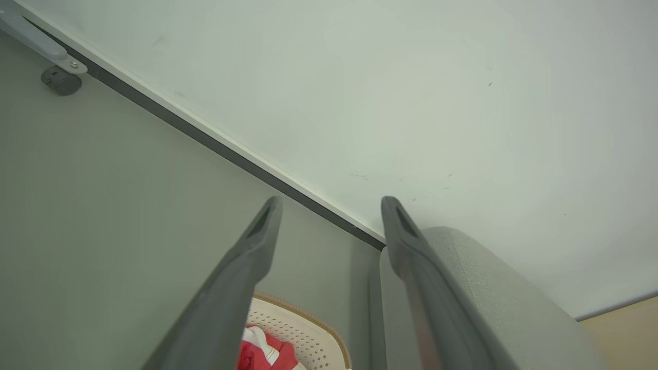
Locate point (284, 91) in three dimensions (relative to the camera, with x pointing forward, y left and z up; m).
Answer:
(0.576, 0.102, 0.242)

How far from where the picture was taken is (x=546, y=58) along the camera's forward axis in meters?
0.486

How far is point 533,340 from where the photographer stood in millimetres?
502

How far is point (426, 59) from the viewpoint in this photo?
20.04 inches

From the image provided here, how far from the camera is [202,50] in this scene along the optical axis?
0.525m

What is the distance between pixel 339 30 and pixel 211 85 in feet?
1.037

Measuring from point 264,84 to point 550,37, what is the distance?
1.943 feet

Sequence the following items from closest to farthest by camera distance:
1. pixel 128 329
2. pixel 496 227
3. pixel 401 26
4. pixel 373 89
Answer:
pixel 128 329
pixel 401 26
pixel 373 89
pixel 496 227

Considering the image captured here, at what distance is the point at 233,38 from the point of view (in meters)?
0.507

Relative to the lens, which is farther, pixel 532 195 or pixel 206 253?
pixel 532 195

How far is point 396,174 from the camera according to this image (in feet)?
2.335

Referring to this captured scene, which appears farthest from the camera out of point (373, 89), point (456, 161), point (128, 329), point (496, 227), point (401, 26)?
point (496, 227)

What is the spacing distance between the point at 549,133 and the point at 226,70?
0.781 metres

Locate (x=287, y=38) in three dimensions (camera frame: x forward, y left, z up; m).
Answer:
(0.502, 0.083, 0.320)

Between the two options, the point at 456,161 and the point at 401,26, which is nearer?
the point at 401,26

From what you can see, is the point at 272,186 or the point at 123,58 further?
the point at 272,186

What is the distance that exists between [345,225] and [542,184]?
594 millimetres

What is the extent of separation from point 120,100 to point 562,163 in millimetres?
1142

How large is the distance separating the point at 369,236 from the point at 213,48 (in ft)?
2.311

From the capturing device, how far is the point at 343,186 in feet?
2.480

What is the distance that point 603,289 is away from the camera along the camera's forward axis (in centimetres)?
101.9

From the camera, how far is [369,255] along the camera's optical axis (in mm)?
895

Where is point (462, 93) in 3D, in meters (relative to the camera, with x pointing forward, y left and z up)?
(0.548, -0.297, 0.229)
